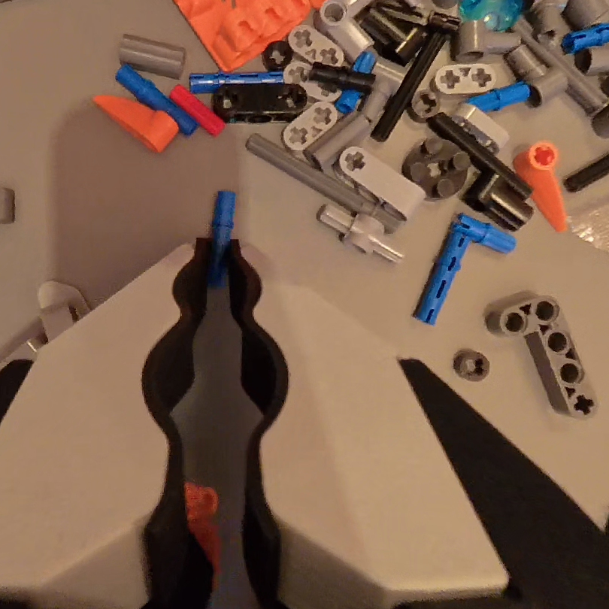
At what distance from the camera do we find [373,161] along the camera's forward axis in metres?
0.154

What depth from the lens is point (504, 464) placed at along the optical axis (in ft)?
0.270

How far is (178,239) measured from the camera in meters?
0.153

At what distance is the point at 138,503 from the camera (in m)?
0.070

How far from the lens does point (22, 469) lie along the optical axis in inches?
2.81

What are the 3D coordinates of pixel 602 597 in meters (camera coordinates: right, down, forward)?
(0.030, 0.030, 0.068)

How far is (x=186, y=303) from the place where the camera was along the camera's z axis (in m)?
0.113

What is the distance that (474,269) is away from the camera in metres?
0.164

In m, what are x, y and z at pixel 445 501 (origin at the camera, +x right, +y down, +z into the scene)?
(0.016, 0.024, 0.076)

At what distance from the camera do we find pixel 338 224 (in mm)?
154

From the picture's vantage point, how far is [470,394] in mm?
163

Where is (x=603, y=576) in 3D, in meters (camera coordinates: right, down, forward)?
(0.031, 0.029, 0.070)
